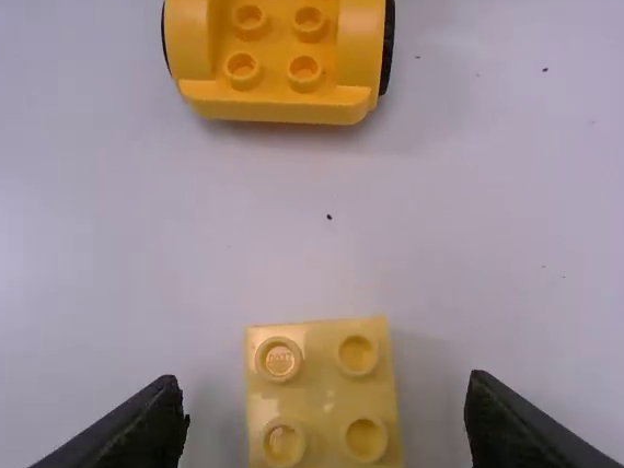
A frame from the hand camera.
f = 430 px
Q1. What's the distance between the gripper's fingertips and the loose brick at (322, 404), in mm? Just the number.
A1. 7

